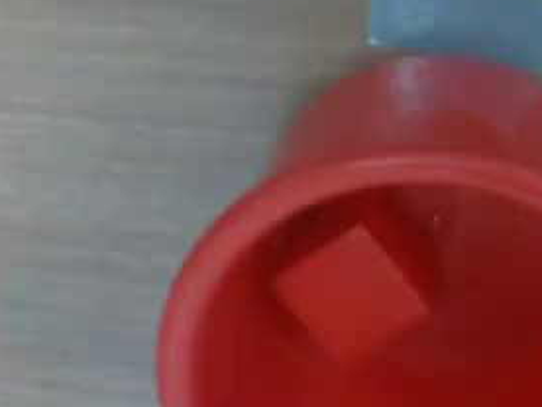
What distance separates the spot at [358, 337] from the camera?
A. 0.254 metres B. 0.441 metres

A

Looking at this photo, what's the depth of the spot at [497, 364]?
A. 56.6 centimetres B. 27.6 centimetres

B

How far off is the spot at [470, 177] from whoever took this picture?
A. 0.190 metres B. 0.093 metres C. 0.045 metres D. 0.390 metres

A

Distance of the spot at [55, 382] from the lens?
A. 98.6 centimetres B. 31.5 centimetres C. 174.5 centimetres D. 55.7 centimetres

B

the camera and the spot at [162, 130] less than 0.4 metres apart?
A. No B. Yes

B

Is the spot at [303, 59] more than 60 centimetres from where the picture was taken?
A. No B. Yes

A

